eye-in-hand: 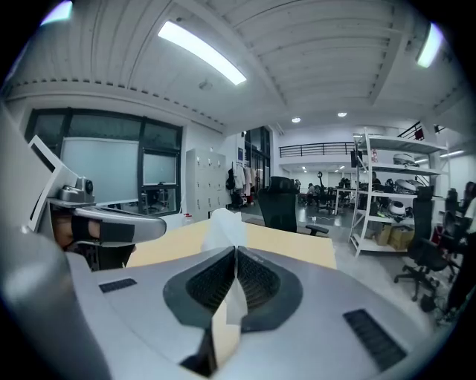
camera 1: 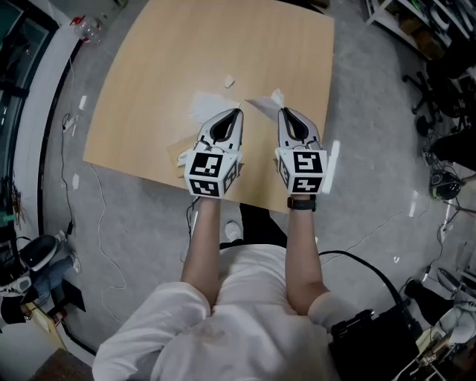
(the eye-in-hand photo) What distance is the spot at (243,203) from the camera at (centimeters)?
359
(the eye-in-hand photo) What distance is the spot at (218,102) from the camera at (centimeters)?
205
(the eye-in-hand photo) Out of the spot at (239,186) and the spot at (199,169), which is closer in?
spot at (199,169)
